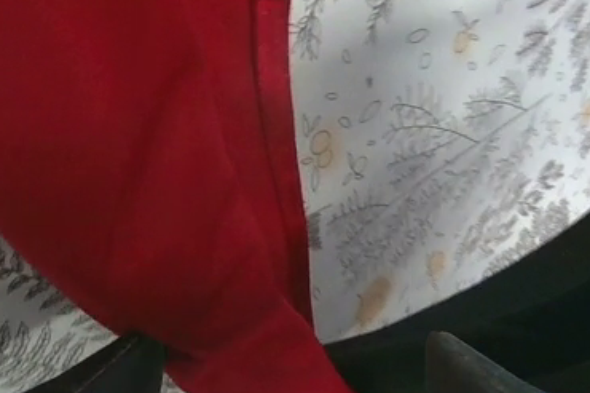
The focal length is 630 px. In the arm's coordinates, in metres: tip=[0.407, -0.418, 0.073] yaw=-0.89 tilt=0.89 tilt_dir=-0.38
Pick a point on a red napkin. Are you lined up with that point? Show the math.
Red napkin: at (16, 15)
Spot straight below the gripper: (251, 323)
Error right in the image ~ -0.037 m
Error up in the image ~ 0.074 m
Image right, in the arm's axes = (cos(yaw), sin(yaw)) = (cos(-0.89), sin(-0.89)) = (0.629, -0.777)
Image up, in the arm's axes = (-sin(yaw), cos(yaw)) = (0.777, 0.629)
Move = error right * image right + error up * image up = -0.037 * (0.629, -0.777) + 0.074 * (0.777, 0.629) = (0.034, 0.075) m
Target = tip + move = (0.407, -0.418) + (0.034, 0.075) = (0.441, -0.343) m
Distance to move = sqrt(0.034**2 + 0.075**2) = 0.082 m
Lined up (within 0.02 m)? 0.082 >= 0.02, so no
